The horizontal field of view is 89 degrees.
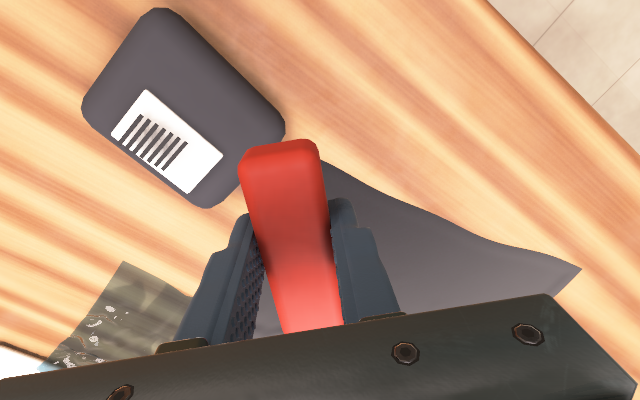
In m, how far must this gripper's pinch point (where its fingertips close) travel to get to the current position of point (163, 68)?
0.180

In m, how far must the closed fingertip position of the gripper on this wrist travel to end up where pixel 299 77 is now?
0.182

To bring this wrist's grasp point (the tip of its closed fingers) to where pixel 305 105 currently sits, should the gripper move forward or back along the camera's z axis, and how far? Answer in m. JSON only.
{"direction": "forward", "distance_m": 0.148}

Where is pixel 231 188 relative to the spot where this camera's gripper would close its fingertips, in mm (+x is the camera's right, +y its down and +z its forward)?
(-70, -22, 145)

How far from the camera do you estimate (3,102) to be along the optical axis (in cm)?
28.9

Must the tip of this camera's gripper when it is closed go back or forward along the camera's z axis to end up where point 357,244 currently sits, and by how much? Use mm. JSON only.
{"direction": "back", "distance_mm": 42}

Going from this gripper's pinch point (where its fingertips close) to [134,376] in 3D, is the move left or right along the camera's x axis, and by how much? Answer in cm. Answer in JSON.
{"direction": "left", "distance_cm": 2.4}

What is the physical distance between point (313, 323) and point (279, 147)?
80 millimetres

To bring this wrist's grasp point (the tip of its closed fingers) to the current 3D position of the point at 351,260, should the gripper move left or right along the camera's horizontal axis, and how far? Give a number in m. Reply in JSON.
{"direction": "right", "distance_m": 0.020}

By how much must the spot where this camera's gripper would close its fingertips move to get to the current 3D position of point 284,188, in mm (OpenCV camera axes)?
(-2, -15, -34)

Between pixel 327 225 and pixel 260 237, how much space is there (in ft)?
0.087

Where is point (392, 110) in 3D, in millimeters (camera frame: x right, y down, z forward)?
(68, -83, 305)

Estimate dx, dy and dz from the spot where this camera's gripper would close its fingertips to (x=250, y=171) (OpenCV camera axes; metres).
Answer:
(-0.014, -0.021, -0.036)

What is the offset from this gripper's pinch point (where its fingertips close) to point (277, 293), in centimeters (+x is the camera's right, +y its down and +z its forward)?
(-0.8, 2.9, -1.3)

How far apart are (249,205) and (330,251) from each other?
37 mm

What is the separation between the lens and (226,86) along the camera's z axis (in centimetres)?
25.5

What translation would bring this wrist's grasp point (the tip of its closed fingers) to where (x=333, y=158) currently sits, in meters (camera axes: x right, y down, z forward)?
(0.024, -0.052, 0.170)

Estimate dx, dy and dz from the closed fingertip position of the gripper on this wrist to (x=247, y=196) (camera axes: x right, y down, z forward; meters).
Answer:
(-0.016, -0.013, -0.031)

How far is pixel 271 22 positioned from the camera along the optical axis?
27.0cm

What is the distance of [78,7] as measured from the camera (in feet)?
0.856
